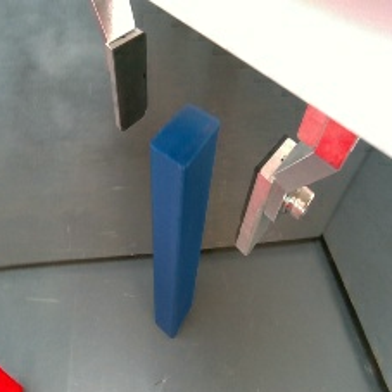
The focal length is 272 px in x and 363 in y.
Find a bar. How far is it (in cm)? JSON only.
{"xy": [180, 225], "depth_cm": 14.2}
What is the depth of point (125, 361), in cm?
22.5
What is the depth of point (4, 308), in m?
0.246
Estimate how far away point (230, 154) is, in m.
0.257
